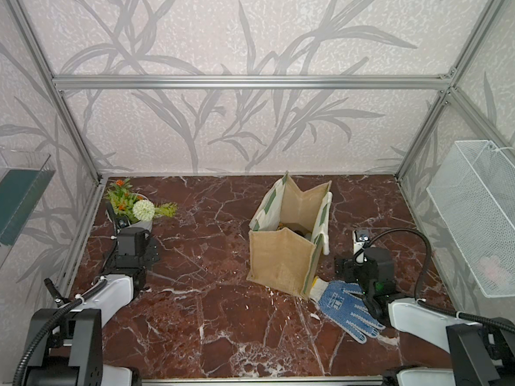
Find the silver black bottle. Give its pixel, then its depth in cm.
(58, 299), 74.5 cm
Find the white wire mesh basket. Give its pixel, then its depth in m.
(494, 239), 0.807 m
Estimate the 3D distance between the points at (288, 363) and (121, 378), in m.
0.41
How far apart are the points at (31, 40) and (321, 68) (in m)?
0.80
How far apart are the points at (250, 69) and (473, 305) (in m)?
0.94
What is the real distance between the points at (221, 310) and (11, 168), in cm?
65.8
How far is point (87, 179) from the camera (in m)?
1.23
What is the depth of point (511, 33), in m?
0.78
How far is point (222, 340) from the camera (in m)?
0.85
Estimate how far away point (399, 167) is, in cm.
124.0
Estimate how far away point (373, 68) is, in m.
0.96
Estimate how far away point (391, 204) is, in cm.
114.6
